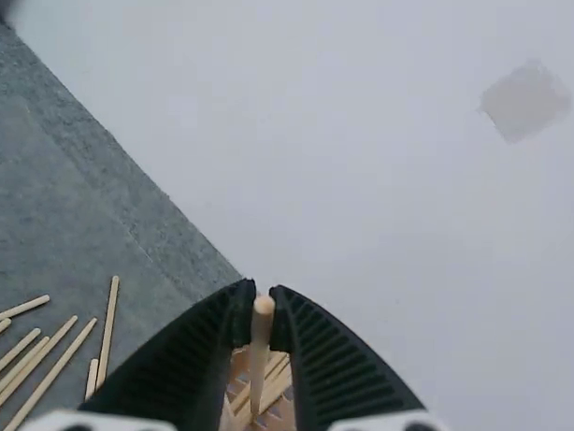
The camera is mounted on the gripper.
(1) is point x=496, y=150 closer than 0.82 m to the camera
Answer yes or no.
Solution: Yes
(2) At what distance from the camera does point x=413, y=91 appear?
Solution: Its depth is about 397 mm.
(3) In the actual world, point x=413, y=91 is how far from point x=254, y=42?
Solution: It comes to 169 mm.
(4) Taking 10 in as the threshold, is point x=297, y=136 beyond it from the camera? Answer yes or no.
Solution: Yes
